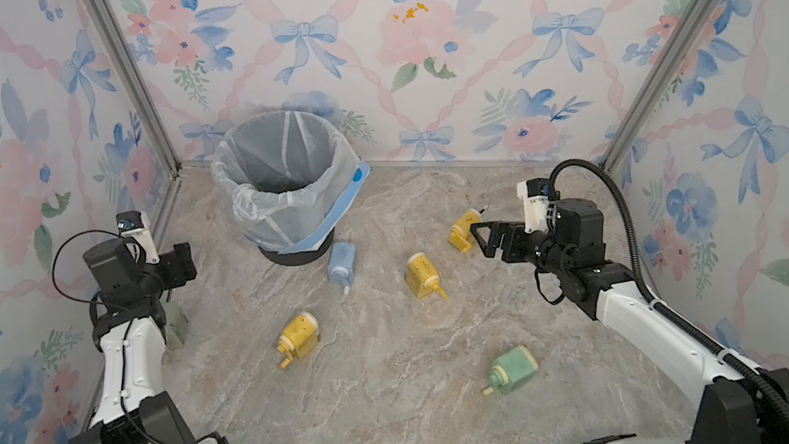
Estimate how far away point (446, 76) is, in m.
1.071
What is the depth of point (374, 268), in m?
1.032
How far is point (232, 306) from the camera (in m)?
0.969
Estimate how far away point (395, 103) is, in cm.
112.4
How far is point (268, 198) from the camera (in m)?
0.798
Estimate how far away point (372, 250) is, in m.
1.062
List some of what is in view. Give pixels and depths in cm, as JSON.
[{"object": "yellow pencil sharpener", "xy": [299, 339], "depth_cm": 84.8}, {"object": "black trash bin", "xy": [287, 260], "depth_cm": 103.4}, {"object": "yellow pencil sharpener", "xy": [421, 276], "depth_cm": 93.2}, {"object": "clear trash bag blue band", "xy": [295, 175], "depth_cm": 103.1}, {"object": "blue pencil sharpener", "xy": [343, 256], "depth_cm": 95.9}]
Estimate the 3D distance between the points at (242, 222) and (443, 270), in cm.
46.2
